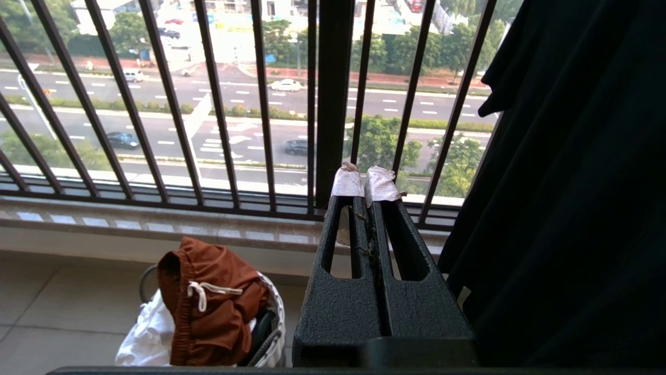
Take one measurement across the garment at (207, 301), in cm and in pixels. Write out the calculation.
Real size ≈ 24.7 cm
Opposite edges: (164, 301), (267, 301)
Size in pixels = 267 - 164 = 103 px
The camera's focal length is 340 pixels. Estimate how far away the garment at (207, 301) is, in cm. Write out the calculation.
Distance from the camera = focal length × real size / size in pixels = 340 × 24.7 / 103 = 81.5 cm
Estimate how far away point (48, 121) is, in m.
1.020
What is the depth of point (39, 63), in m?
0.888
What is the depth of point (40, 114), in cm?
100.3
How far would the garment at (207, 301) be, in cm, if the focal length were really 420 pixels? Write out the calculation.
Distance from the camera = focal length × real size / size in pixels = 420 × 24.7 / 103 = 100.7 cm
